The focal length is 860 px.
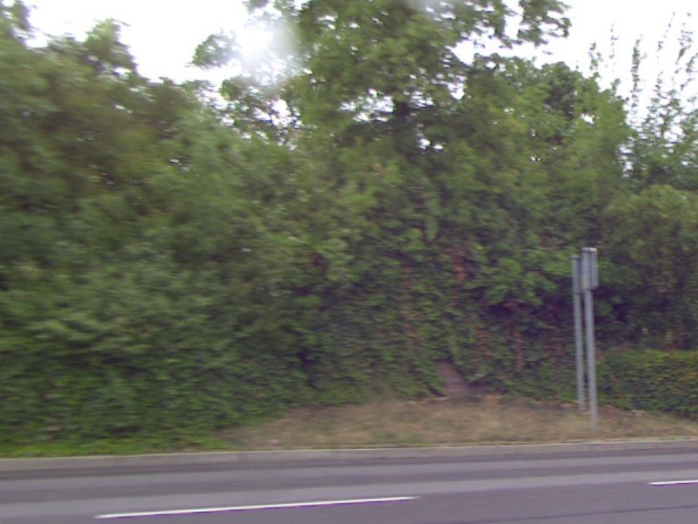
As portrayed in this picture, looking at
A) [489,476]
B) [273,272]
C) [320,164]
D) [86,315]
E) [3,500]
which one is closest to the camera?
[3,500]

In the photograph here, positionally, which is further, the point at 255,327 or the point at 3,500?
the point at 255,327

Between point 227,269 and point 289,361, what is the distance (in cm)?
172

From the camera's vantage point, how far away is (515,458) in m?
11.4

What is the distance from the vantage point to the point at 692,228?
15.2 meters

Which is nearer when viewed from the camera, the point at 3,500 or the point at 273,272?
the point at 3,500

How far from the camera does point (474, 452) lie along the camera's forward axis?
40.0ft

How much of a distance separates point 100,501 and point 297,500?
5.83 ft

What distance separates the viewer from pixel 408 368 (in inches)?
587

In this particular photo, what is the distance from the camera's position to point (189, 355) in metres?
12.3

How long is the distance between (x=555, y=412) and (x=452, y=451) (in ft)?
10.4

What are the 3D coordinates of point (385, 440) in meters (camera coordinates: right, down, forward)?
(0.52, 2.46, 12.29)

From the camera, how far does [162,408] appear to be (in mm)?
11856

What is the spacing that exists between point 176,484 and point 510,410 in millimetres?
6718

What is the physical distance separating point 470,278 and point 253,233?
3838 mm

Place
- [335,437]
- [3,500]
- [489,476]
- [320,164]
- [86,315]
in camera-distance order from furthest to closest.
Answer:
[320,164] → [335,437] → [86,315] → [489,476] → [3,500]

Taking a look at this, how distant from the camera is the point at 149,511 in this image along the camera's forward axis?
7.78 metres

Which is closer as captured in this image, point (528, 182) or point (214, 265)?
point (214, 265)

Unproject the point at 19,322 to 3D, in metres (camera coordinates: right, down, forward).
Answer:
(-4.07, 0.77, 11.73)

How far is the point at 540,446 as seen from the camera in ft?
41.4

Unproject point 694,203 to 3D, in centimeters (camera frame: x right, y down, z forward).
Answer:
(638, -109, 1524)

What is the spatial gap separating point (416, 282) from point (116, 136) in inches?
204

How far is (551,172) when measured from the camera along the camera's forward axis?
17.4 meters
